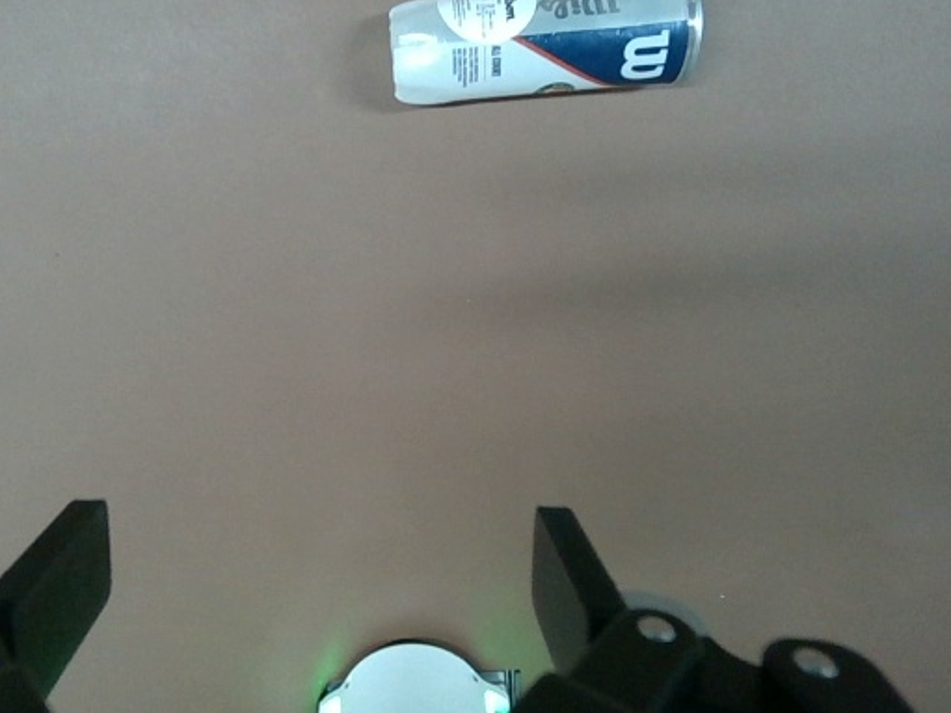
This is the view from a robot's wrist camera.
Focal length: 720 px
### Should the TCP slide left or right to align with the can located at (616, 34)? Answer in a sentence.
Pretty sure it's right.

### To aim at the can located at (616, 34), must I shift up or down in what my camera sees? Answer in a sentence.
The answer is up.

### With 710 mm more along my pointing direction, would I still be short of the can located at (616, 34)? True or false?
false

